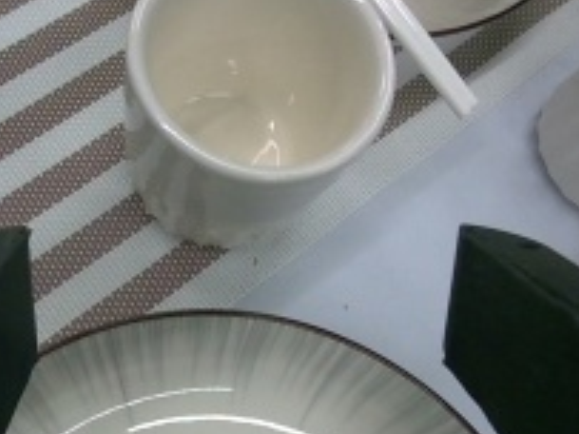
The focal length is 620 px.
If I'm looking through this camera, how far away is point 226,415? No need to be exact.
17 cm
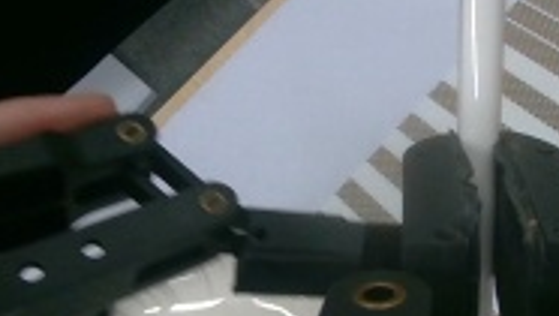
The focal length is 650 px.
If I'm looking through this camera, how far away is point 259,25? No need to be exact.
43 cm
